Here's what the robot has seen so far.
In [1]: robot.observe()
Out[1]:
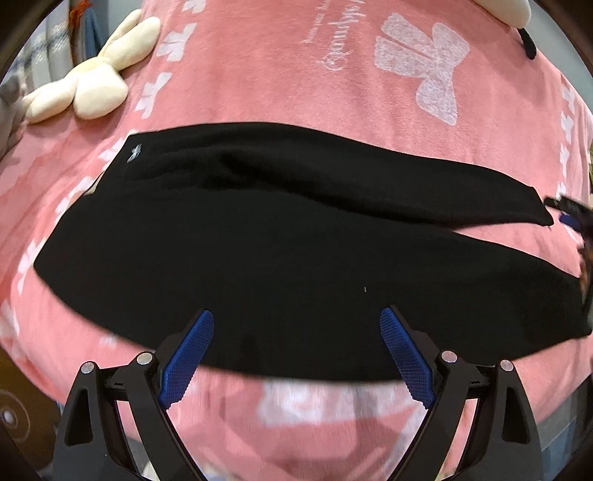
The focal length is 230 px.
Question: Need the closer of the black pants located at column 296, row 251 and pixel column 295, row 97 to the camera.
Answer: the black pants located at column 296, row 251

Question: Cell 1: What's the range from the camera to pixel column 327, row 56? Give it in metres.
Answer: 0.328 meters

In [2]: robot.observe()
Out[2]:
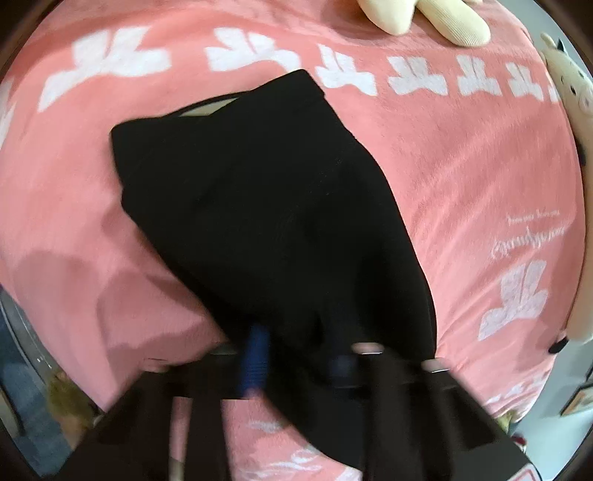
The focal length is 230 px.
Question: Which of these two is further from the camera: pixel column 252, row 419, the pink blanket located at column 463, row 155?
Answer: the pink blanket located at column 463, row 155

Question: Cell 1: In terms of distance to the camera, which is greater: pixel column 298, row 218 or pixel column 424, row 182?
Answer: pixel column 424, row 182

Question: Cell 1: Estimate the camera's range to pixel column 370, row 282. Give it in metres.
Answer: 0.192 meters

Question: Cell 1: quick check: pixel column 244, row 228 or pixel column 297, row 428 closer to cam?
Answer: pixel column 297, row 428

